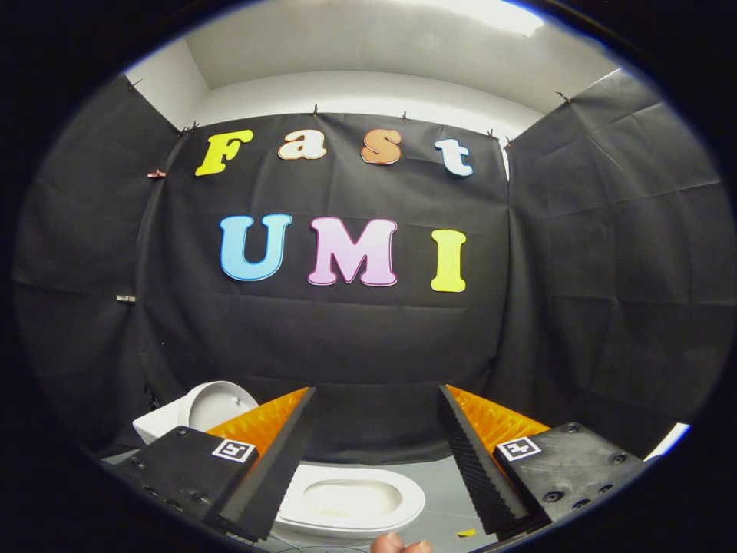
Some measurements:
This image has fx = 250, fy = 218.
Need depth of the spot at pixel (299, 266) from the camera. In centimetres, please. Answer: ~97.6 centimetres.
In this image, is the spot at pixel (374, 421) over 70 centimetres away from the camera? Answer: Yes.
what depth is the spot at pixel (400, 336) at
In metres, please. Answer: ~0.976 metres.
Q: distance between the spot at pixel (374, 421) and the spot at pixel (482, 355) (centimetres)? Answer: ~61.3 centimetres.
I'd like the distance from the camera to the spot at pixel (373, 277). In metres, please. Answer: ~0.992 metres.
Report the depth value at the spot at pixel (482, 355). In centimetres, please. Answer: ~98.9 centimetres.
